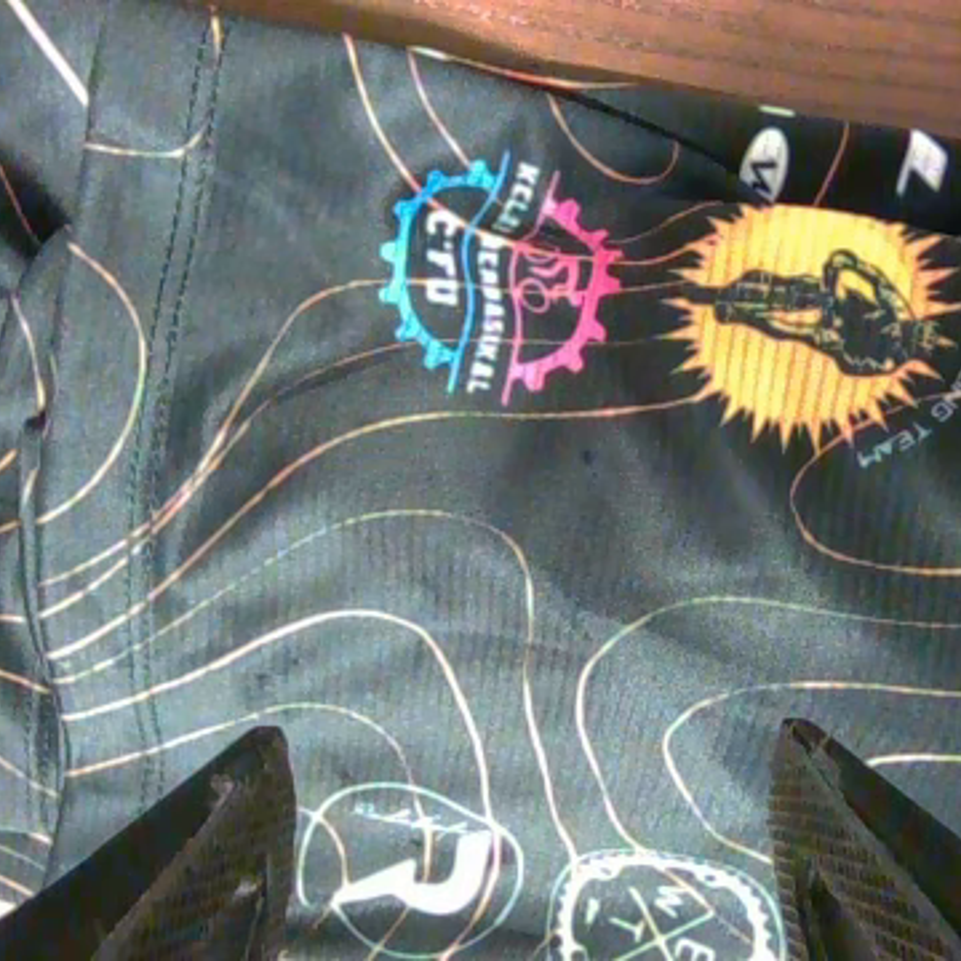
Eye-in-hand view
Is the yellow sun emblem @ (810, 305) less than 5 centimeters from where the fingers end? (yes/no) No.
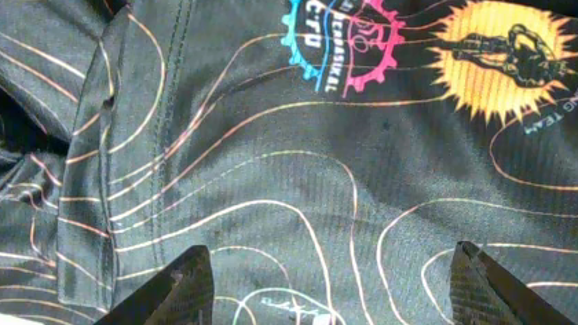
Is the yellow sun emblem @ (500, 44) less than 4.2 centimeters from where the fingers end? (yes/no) No.
